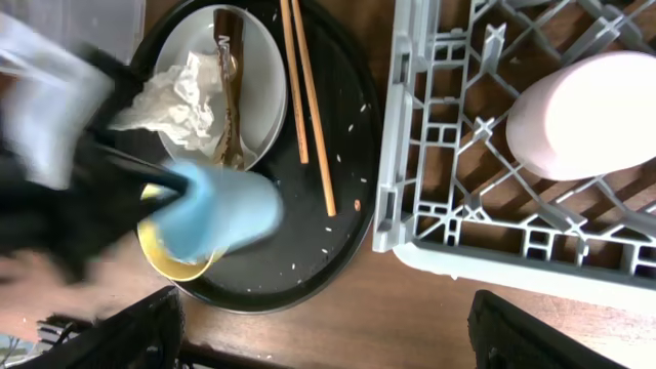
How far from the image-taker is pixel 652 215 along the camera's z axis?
0.217 metres

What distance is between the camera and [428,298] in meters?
0.310

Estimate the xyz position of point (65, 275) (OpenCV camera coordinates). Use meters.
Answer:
(-0.147, 0.052, 0.186)

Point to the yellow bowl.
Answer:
(168, 260)

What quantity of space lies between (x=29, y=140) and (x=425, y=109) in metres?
0.267

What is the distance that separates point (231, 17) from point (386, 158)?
0.779 ft

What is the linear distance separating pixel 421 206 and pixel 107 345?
265 millimetres

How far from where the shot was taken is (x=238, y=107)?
0.363m

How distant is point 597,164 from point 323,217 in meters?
0.229

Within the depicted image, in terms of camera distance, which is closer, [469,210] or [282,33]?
[469,210]

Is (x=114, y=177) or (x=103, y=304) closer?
(x=114, y=177)

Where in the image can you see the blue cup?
(231,209)

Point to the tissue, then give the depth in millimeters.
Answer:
(180, 92), 370 millimeters

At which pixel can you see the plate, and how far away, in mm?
(260, 92), 361 mm

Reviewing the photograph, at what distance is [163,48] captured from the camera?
38.8cm

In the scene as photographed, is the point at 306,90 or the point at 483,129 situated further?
the point at 306,90

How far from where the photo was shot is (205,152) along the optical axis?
397 mm

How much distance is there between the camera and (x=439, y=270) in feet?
0.903

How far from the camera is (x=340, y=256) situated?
13.05 inches

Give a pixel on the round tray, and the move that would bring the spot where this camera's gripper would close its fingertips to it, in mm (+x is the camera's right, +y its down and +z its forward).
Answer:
(353,133), offset (28, -83, 230)

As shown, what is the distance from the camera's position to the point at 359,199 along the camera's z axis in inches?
12.85

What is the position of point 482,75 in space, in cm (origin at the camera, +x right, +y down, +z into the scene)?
(12.6, -8.7, 26.4)

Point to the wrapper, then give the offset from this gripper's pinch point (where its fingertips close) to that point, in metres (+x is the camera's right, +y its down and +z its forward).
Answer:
(228, 83), offset (-0.100, -0.139, 0.250)
